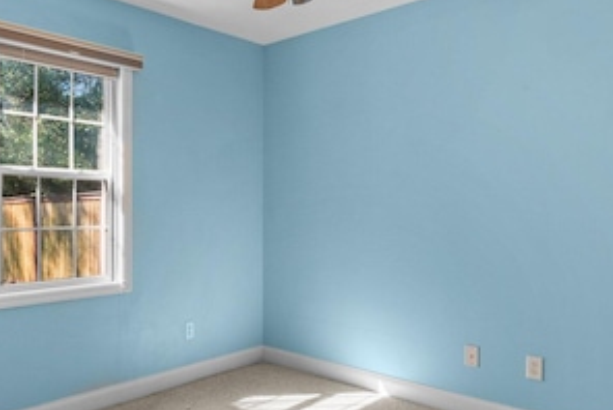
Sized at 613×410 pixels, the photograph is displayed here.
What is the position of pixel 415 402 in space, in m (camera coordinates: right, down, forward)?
(0.64, 1.23, 3.74)

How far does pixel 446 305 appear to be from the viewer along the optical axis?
12.0 feet

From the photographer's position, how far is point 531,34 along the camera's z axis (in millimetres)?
3381

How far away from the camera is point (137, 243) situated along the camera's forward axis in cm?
364

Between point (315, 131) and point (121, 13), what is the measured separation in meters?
1.58

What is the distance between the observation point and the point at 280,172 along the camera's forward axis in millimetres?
4470

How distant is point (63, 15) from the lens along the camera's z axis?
3187 millimetres

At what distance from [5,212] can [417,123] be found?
99.7 inches

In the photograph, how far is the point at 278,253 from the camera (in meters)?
4.49

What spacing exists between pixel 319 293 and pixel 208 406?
3.90 ft

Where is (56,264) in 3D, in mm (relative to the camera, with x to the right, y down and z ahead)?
(-1498, 352, 3268)

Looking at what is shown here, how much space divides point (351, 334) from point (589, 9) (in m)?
2.35

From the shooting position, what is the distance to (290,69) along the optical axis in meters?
4.41

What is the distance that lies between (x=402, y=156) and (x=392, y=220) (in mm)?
418

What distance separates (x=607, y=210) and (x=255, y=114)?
242cm

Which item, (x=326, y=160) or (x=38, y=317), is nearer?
(x=38, y=317)

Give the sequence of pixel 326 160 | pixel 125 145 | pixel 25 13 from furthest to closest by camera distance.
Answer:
pixel 326 160 → pixel 125 145 → pixel 25 13

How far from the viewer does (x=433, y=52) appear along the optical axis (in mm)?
3723

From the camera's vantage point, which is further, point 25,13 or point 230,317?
point 230,317

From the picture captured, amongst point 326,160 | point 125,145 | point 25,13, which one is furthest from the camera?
point 326,160

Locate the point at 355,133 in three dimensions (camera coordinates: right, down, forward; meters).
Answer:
(0.30, -0.49, 4.08)

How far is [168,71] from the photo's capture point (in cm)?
383
